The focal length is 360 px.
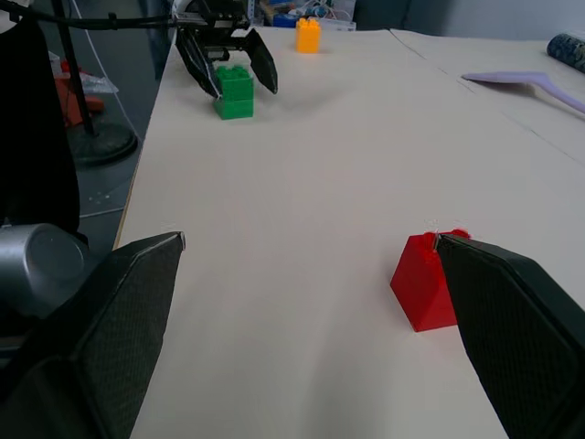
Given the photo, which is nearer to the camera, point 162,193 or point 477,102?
point 162,193

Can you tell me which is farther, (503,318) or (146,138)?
(146,138)

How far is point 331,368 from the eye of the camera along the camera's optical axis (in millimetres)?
166

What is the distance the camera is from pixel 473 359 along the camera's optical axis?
8.2 centimetres

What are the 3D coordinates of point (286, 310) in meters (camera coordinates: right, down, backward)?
(-0.002, 0.047, -0.189)

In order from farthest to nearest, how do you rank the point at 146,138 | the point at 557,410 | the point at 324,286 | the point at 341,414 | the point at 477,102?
the point at 477,102 → the point at 146,138 → the point at 324,286 → the point at 341,414 → the point at 557,410

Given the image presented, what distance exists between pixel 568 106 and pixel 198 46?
480mm

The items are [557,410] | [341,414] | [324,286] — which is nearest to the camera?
[557,410]

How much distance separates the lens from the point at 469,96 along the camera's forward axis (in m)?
0.48

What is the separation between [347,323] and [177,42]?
321 mm

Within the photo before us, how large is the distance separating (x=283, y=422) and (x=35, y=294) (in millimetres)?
285

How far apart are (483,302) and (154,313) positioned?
71mm

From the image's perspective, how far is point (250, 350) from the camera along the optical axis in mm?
168

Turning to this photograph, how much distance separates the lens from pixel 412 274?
0.602 ft

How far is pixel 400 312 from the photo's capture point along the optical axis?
0.641 ft

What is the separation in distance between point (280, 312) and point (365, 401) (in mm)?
57

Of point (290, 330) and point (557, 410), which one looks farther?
point (290, 330)

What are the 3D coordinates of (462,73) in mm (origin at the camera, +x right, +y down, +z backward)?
(267, -227, -561)

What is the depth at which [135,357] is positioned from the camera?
0.07 meters

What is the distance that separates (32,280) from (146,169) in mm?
151

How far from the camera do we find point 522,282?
0.220 feet

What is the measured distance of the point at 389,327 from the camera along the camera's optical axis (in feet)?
0.61

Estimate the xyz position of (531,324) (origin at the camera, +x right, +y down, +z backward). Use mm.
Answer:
(42, 18, -63)
